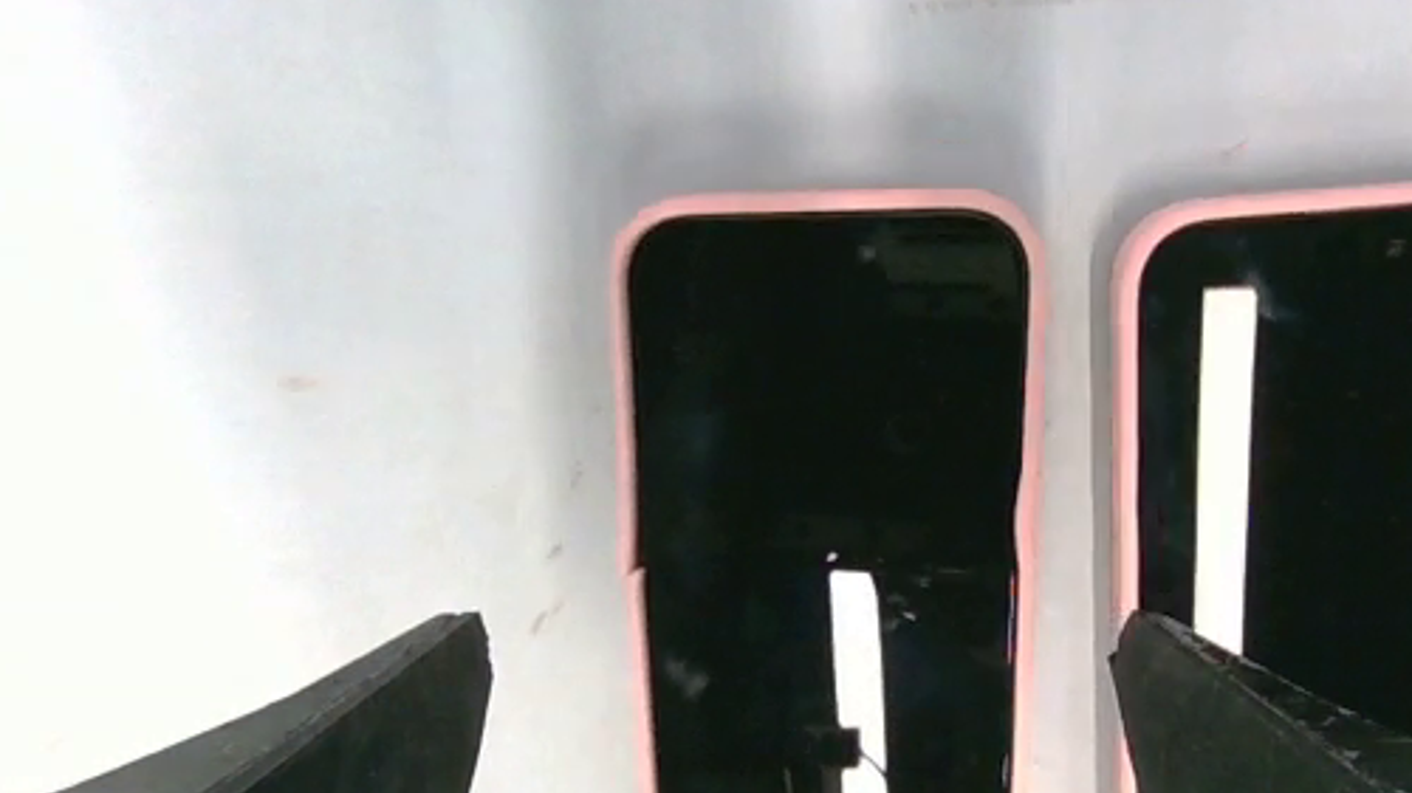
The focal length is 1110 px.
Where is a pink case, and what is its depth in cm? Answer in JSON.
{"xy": [806, 201], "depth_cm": 18.6}
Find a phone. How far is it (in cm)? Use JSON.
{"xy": [1345, 371], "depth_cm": 18.6}
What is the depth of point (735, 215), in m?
0.187
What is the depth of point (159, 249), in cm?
20.9
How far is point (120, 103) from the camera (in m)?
0.202
